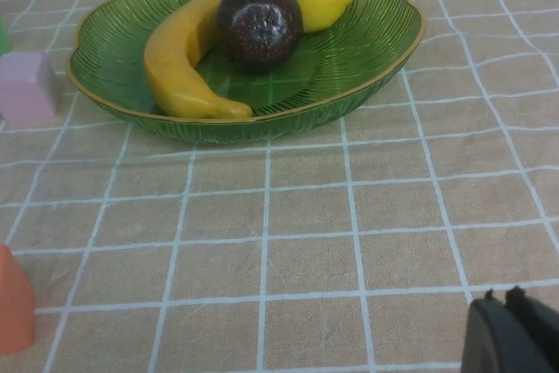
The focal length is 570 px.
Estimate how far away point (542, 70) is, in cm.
39.3
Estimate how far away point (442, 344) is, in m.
0.247
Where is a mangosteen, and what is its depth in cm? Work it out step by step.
Pixel: (260, 29)
Edges: (216, 24), (302, 24)
Size in pixels = 302 − 216 = 86 px
Real size ≈ 5.9 cm
Distance from the camera = focal length × real size ÷ size in pixels = 570 × 5.9 ÷ 86 = 39.1 cm
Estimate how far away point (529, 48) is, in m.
0.416
